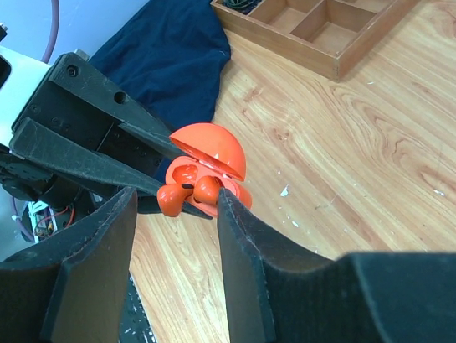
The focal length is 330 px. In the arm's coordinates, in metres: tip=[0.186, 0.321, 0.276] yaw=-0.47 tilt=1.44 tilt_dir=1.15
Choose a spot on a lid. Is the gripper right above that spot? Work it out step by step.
Lid: pixel (204, 141)
Where the gripper would land: (181, 202)
Error right in the picture: about 0.016 m
Error up in the picture: about 0.024 m
Picture right, in the arm's axes = (cos(yaw), sin(yaw)) = (cos(-0.47), sin(-0.47)) = (0.892, -0.453)
Picture up, in the arm's axes = (-sin(yaw), cos(yaw)) = (0.453, 0.892)
Move = error right * picture right + error up * picture up = 0.016 * (0.892, -0.453) + 0.024 * (0.453, 0.892) = (0.025, 0.014) m
New position = tip + move = (0.186, 0.321) + (0.025, 0.014) = (0.211, 0.335) m
Distance to move = sqrt(0.025^2 + 0.014^2) = 0.029 m
Lined up (within 0.02 m)? 0.029 >= 0.02, so no
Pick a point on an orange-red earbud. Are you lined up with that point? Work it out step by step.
Orange-red earbud: pixel (172, 195)
Where the gripper would land: (181, 202)
Error right in the picture: about -0.004 m
Error up in the picture: about 0.003 m
Picture right, in the arm's axes = (cos(yaw), sin(yaw)) = (cos(-0.47), sin(-0.47)) = (0.892, -0.453)
Picture up, in the arm's axes = (-sin(yaw), cos(yaw)) = (0.453, 0.892)
Move = error right * picture right + error up * picture up = -0.004 * (0.892, -0.453) + 0.003 * (0.453, 0.892) = (-0.002, 0.004) m
New position = tip + move = (0.186, 0.321) + (-0.002, 0.004) = (0.184, 0.325) m
Distance to move = sqrt((-0.002)^2 + 0.004^2) = 0.004 m
Lined up (within 0.02 m)? 0.004 < 0.02, so yes
